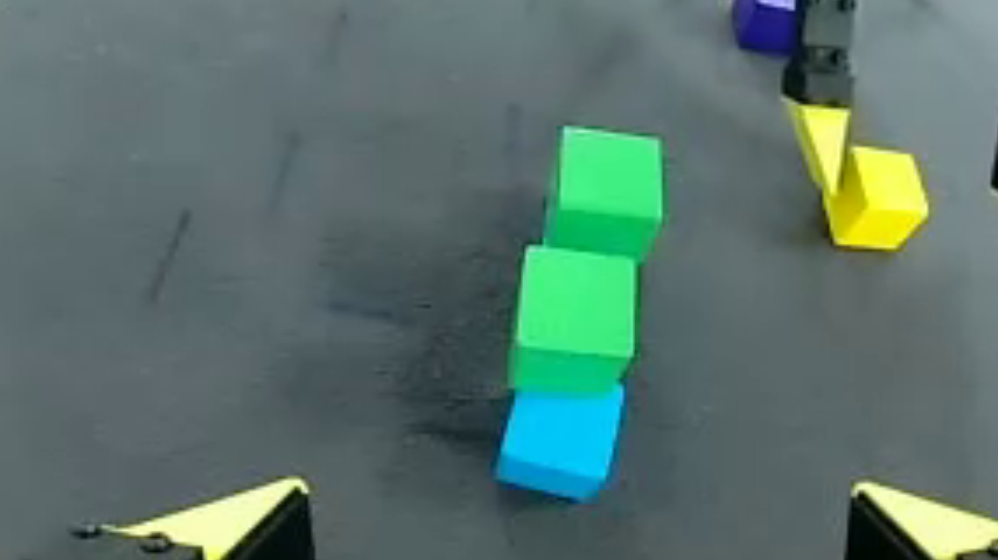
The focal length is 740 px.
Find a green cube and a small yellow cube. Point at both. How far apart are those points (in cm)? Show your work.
Green cube: at (579, 295), depth ~ 19.4 cm
Small yellow cube: at (880, 208), depth ~ 27.1 cm
Difference in the image plane ~ 12.1 cm
Depth difference = 27.1 - 19.4 = 7.7 cm
Straight-line distance = sqrt(difference in the image plane**2 + depth difference**2) = sqrt(12.1**2 + 7.7**2) = 14.3 cm
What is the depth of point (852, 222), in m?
0.28
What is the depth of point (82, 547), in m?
0.06
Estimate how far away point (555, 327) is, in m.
0.19
